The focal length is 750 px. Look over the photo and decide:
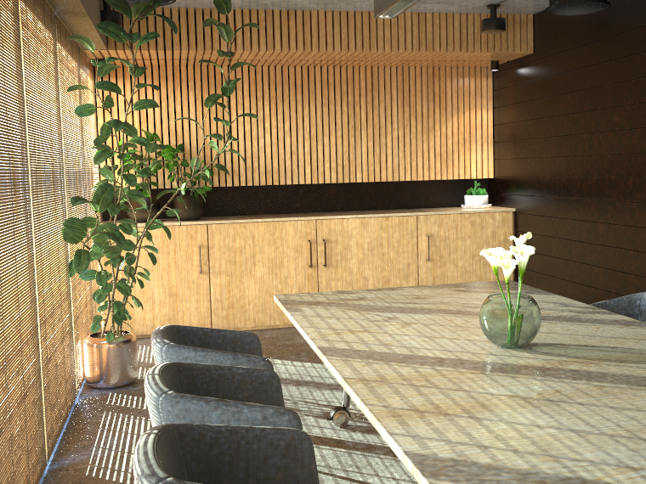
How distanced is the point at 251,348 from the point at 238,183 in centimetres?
472

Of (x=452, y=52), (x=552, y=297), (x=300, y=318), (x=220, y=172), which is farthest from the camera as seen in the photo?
(x=220, y=172)

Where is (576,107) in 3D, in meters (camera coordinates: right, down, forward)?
(2.59, -1.38, 7.61)

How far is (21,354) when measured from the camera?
4112 mm

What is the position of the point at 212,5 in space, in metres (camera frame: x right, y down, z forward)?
(-1.12, -2.39, 7.62)

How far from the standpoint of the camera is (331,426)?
5.33m

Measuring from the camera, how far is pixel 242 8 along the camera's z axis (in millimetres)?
7770

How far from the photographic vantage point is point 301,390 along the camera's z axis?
6.24 m

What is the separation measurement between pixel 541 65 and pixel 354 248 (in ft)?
9.66

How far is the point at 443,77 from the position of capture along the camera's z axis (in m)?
9.45

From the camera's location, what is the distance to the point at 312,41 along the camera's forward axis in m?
7.97

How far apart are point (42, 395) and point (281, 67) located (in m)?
5.67

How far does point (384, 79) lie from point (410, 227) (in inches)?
75.8

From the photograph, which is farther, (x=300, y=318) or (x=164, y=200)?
(x=164, y=200)

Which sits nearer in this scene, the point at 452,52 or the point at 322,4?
the point at 322,4

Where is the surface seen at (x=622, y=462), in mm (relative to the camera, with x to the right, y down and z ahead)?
(876, 645, 2190)

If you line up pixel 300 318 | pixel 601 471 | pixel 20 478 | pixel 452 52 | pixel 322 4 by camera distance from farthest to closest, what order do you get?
pixel 452 52, pixel 322 4, pixel 300 318, pixel 20 478, pixel 601 471

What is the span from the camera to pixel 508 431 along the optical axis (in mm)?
2475

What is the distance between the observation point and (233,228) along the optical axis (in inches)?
335

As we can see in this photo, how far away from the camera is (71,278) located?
20.1 feet

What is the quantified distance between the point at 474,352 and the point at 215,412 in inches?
49.2

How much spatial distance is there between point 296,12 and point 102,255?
3.54 metres

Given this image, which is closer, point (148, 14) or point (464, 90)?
point (148, 14)
